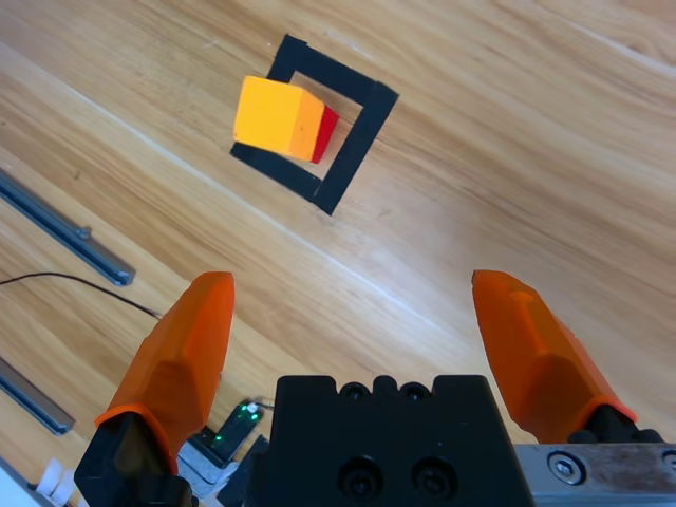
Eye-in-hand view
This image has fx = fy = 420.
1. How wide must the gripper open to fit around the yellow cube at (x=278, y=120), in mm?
53 mm.
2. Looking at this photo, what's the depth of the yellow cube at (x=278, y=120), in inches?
9.5 in.
